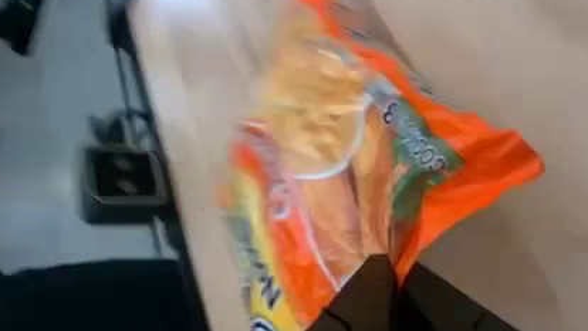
please estimate depth for pixel (466, 321)
0.066 metres
Guess how far pixel (307, 310) is from the lens.
0.128 metres
What's the length of the vector from pixel (324, 218) to pixel (466, 321)?
0.064 metres
What's the range from the camera to pixel (183, 260)?
0.298 metres
Depth to pixel (324, 218), please.
0.127 metres
Check whether the distance from the camera to pixel (347, 263) exceeds 0.23 metres.
no
Which is at a greater distance from the camera, pixel (416, 310) or pixel (358, 179)?
pixel (358, 179)
